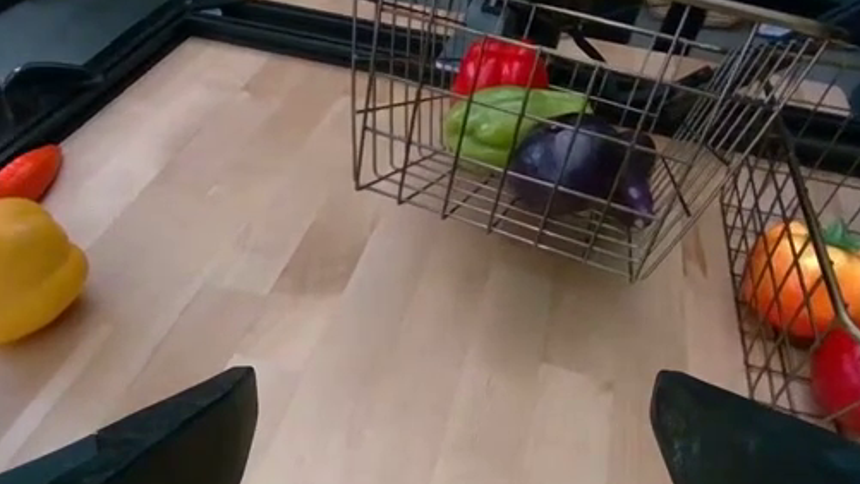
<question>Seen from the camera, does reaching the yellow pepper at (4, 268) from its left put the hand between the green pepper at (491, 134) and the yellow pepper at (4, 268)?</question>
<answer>No.</answer>
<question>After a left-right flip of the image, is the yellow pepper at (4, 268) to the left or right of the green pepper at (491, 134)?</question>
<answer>Right.</answer>
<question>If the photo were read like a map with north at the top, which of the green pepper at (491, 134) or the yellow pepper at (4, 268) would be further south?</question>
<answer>The yellow pepper.</answer>
